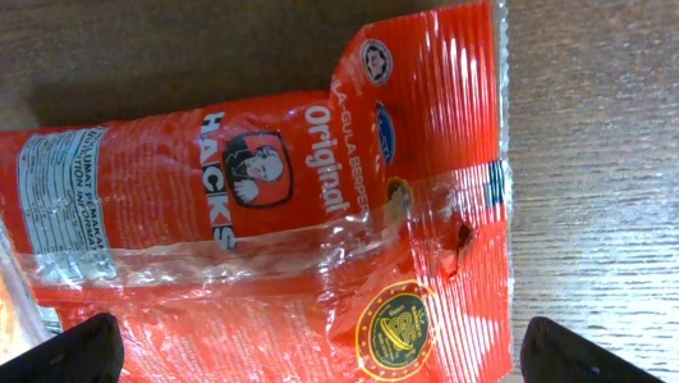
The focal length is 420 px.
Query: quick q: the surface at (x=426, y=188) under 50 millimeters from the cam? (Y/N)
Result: N
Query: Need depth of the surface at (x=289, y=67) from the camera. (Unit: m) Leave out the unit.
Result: 0.12
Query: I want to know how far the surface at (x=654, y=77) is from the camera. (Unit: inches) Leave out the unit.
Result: 4
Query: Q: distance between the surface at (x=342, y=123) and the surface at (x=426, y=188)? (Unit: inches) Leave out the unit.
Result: 1
